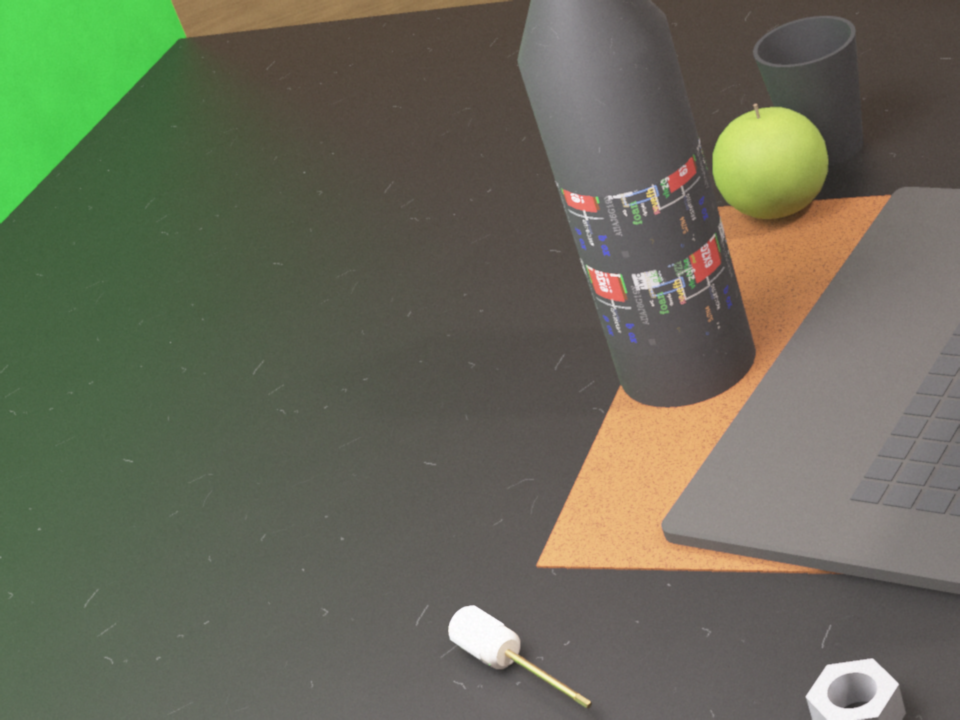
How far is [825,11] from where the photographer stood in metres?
1.57

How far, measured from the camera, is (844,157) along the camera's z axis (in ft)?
4.48

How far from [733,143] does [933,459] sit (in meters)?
0.33

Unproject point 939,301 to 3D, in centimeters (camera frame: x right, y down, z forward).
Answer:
(28.0, -3.6, 117.2)

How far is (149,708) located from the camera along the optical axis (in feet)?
3.62

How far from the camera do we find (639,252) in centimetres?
112.2

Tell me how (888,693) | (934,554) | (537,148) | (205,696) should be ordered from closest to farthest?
(888,693) < (934,554) < (205,696) < (537,148)

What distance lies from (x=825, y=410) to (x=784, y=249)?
0.20 m

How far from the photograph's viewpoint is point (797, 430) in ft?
3.65

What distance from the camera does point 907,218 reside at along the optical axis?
1258mm

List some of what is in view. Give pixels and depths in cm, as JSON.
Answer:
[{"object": "nut", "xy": [853, 689], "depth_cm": 94.0}, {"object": "cup", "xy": [817, 80], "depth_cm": 132.1}]

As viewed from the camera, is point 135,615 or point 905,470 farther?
point 135,615

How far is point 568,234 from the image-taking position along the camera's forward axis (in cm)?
139.9

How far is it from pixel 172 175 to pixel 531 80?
0.67 m

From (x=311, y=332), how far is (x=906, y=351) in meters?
0.45

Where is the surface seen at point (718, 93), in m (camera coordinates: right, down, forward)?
(0.187, -0.209, 1.508)

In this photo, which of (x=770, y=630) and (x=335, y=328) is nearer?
(x=770, y=630)

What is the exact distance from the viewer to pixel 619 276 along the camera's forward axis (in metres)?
1.14
